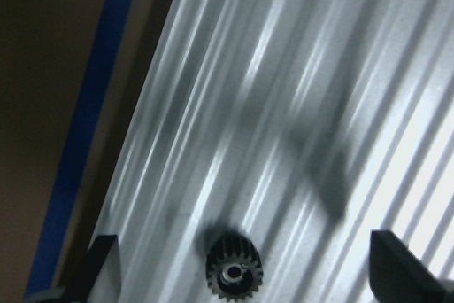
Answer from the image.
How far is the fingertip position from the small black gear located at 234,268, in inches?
0.4 inches
